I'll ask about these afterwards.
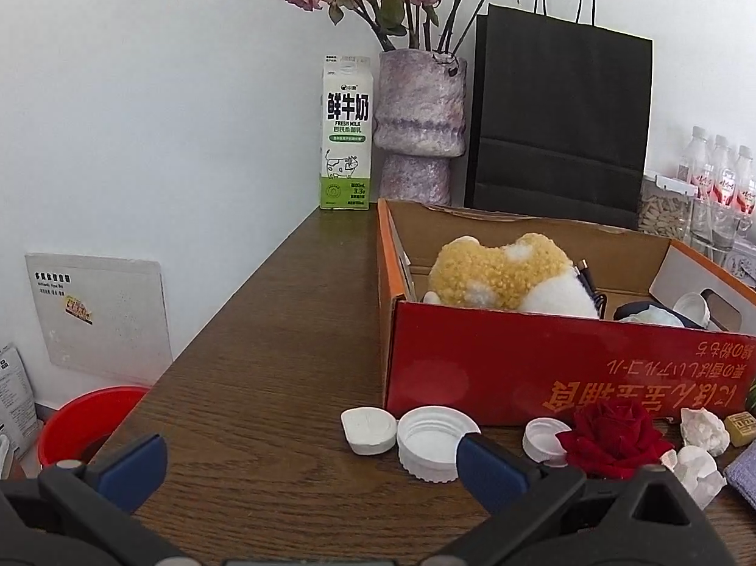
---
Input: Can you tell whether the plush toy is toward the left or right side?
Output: right
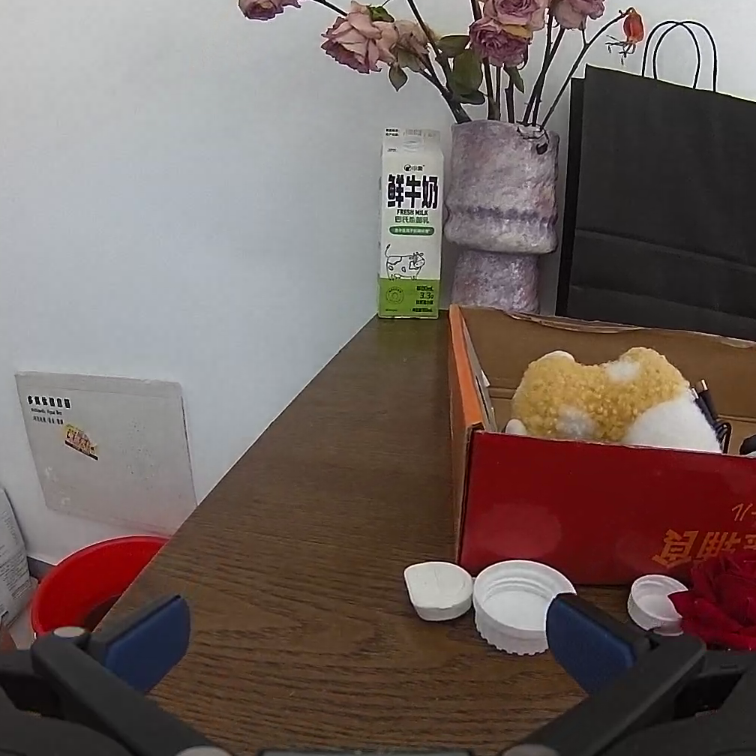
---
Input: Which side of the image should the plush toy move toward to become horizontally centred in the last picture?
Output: left
